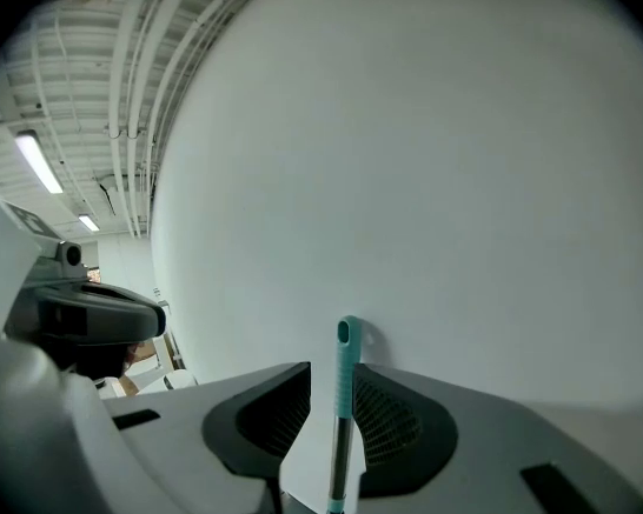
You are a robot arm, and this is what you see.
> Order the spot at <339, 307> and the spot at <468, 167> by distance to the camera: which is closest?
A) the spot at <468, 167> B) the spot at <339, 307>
A) the spot at <468, 167>
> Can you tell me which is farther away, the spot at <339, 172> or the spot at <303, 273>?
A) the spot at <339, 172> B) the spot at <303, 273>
B) the spot at <303, 273>
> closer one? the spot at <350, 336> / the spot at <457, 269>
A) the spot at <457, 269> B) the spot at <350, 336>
A) the spot at <457, 269>
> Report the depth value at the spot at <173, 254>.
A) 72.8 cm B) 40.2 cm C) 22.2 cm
A) 72.8 cm
